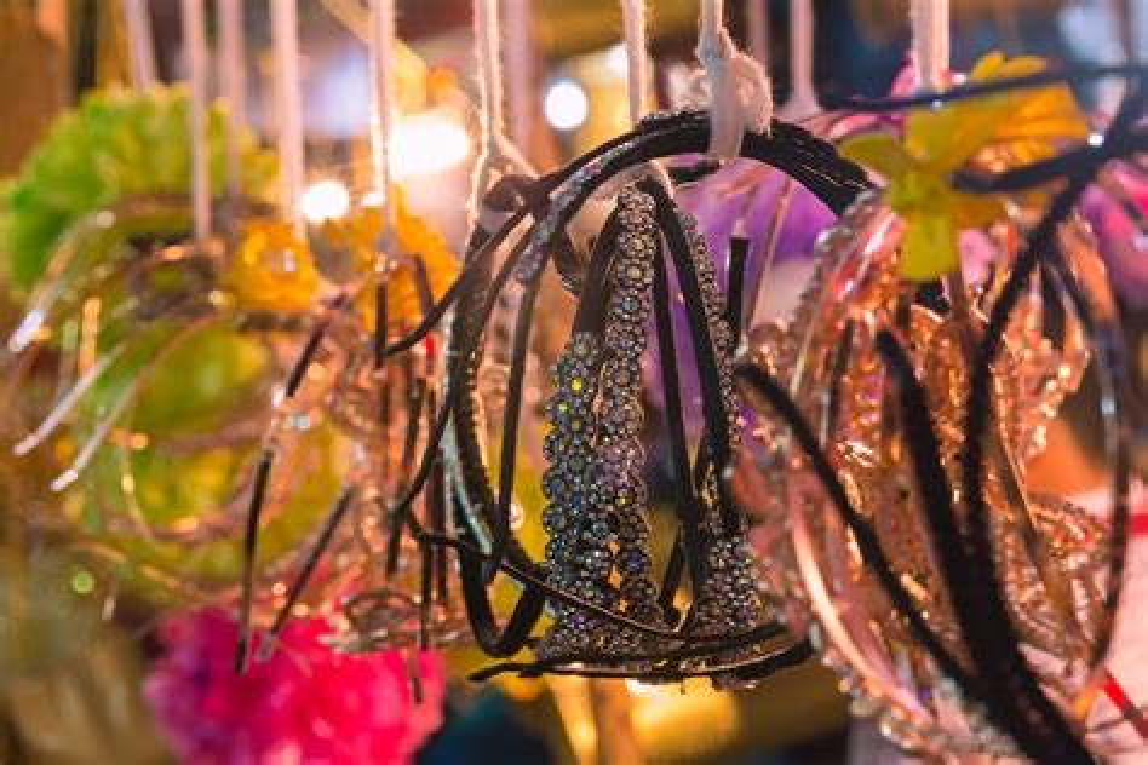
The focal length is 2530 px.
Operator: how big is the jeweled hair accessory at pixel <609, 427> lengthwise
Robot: 5.6 inches, roughly.
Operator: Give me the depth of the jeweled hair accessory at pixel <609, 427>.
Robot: I'd say 25.5 inches.
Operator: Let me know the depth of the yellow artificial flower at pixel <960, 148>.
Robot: The yellow artificial flower at pixel <960, 148> sits about 23.1 inches away.
